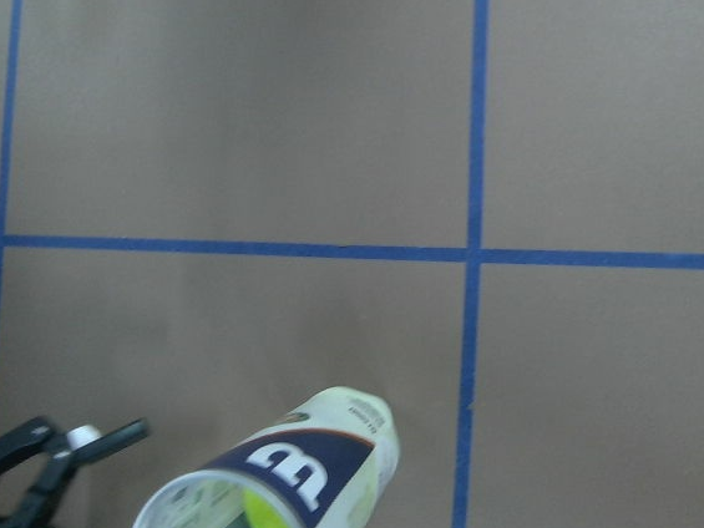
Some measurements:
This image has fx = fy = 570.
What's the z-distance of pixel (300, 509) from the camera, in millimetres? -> ~227 millimetres
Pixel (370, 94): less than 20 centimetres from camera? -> No
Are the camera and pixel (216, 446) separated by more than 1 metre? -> No
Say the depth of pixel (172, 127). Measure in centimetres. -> ~45.7 centimetres
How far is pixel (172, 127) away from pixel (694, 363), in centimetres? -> ~40.9 centimetres
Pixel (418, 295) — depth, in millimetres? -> ~407 millimetres
